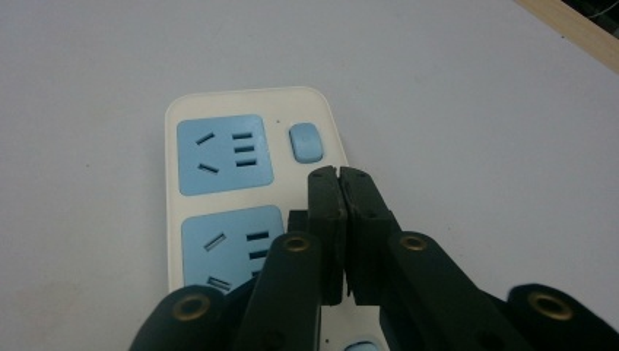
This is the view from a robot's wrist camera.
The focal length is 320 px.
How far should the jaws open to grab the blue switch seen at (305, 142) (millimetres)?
I'd say 12 mm.
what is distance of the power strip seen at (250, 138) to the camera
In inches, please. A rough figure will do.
I'd say 5 in.
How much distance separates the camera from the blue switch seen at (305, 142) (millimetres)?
Looks like 127 mm.
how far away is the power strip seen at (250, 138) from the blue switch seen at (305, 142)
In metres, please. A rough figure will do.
approx 0.02 m
